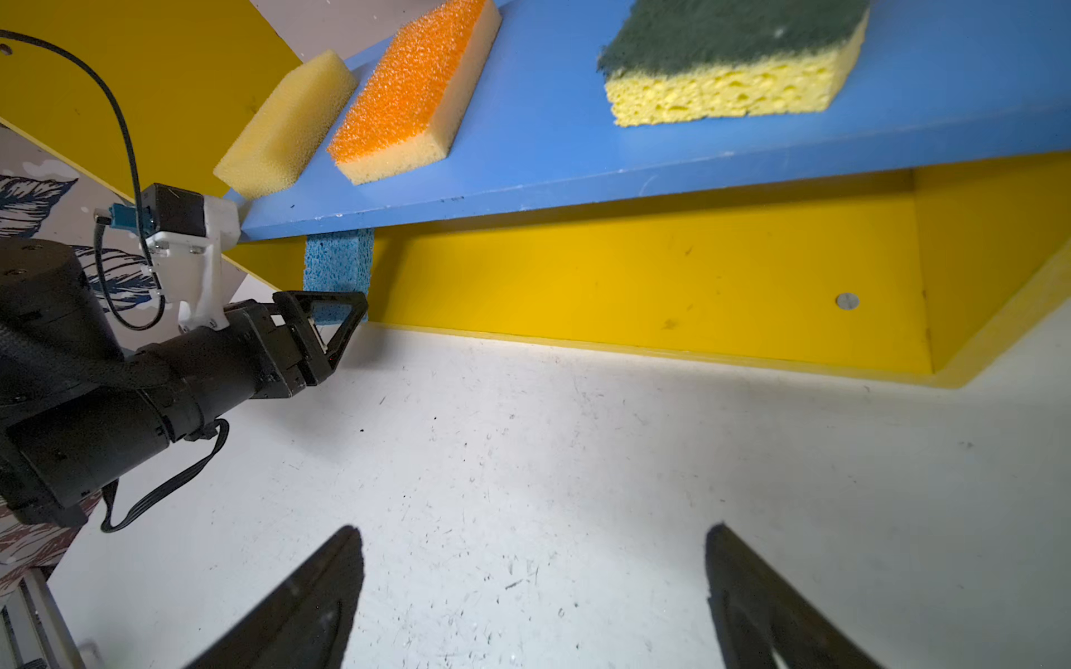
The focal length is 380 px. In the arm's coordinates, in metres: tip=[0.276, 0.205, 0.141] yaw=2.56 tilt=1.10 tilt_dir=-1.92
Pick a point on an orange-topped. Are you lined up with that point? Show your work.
Orange-topped: at (396, 133)
Where the gripper would land, going straight down: (641, 574)
Error right in the picture ≈ -0.059 m
Error up in the picture ≈ 0.163 m
Picture right, in the arm's axes = (cos(yaw), sin(yaw)) = (cos(2.56), sin(2.56)) = (-0.836, 0.549)
Picture up, in the arm's axes = (-sin(yaw), cos(yaw)) = (-0.549, -0.836)
Move = error right · picture right + error up · picture up = -0.059 · (-0.836, 0.549) + 0.163 · (-0.549, -0.836) = (-0.040, -0.169) m
Goal = tip + move = (0.276, 0.205) + (-0.040, -0.169) = (0.236, 0.036) m
Length of the move = √((-0.040)² + (-0.169)²) = 0.174 m
Lined up (within 0.02 m)? 0.174 ≥ 0.02, so no
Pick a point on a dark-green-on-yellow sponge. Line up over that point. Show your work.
Dark-green-on-yellow sponge: at (697, 59)
Where the gripper would land, going straight down: (641, 574)
Error right in the picture ≈ 0.066 m
Error up in the picture ≈ 0.108 m
Picture right, in the arm's axes = (cos(yaw), sin(yaw)) = (cos(2.56), sin(2.56)) = (-0.836, 0.549)
Picture up, in the arm's axes = (-sin(yaw), cos(yaw)) = (-0.549, -0.836)
Move = error right · picture right + error up · picture up = 0.066 · (-0.836, 0.549) + 0.108 · (-0.549, -0.836) = (-0.114, -0.054) m
Goal = tip + move = (0.276, 0.205) + (-0.114, -0.054) = (0.162, 0.151) m
Length of the move = √((-0.114)² + (-0.054)²) = 0.126 m
Already lined up (within 0.02 m)? 0.126 ≥ 0.02, so no
